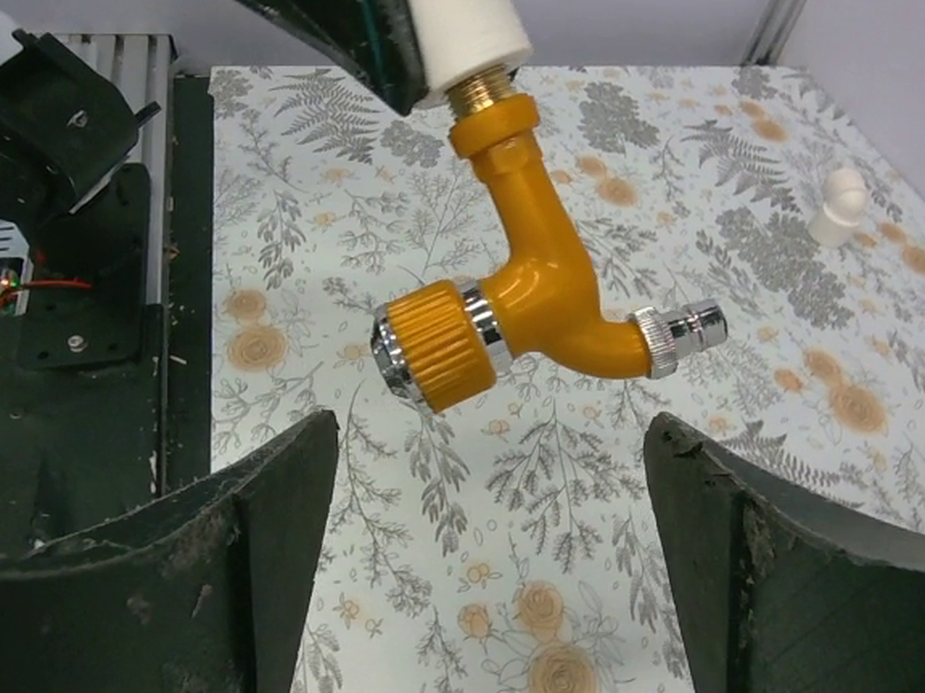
Give the straight-line distance between the white fitting at x=467, y=23 and the tool tip. Roughly is fine. -> 10 cm.
Would the orange tap-shaped plastic faucet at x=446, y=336 remain out ahead of the end effector after it moves 6 cm forward? Answer yes or no. -> No.
Relative to where the hand is now, is the orange tap-shaped plastic faucet left or right? -> Left.
